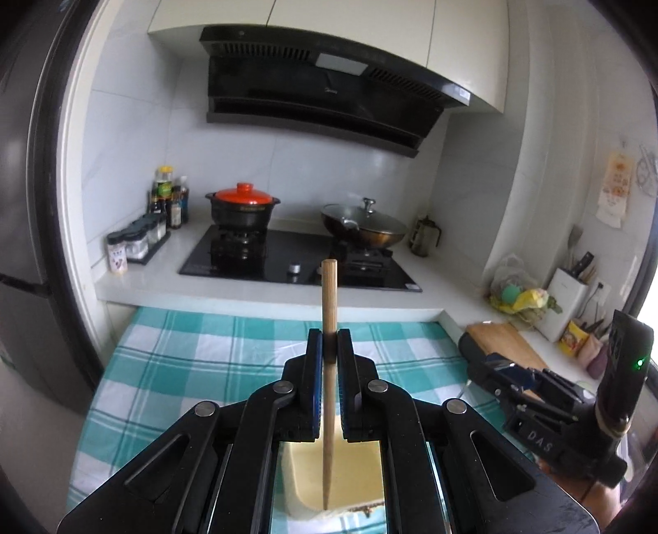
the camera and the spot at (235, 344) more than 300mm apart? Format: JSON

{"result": true}

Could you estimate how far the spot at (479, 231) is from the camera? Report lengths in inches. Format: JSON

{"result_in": 33.5}

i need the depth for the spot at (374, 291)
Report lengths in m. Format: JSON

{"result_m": 0.749}

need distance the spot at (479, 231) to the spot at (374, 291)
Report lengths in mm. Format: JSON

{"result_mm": 510}

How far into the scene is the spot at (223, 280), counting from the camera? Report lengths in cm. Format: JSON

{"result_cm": 63.8}

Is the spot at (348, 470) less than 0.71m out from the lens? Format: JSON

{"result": true}

